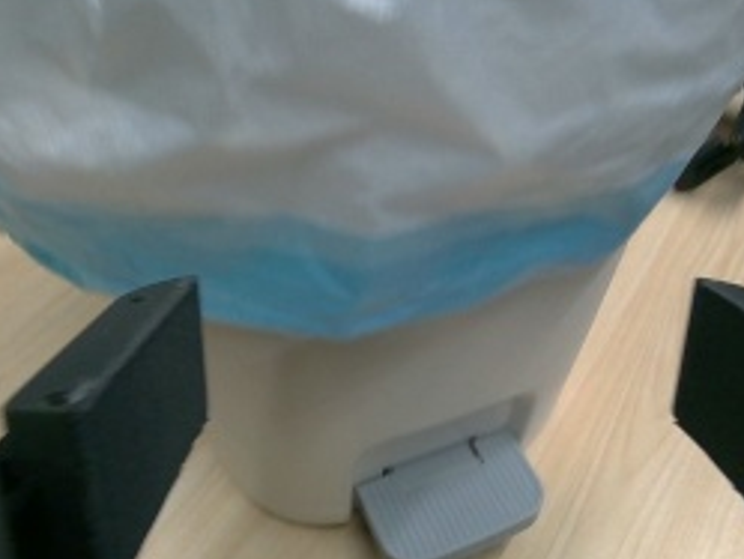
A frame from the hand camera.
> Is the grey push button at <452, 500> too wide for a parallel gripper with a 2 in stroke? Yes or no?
no
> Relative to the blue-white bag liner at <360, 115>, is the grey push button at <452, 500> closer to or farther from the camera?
farther
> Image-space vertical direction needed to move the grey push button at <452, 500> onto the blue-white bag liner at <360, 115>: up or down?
up
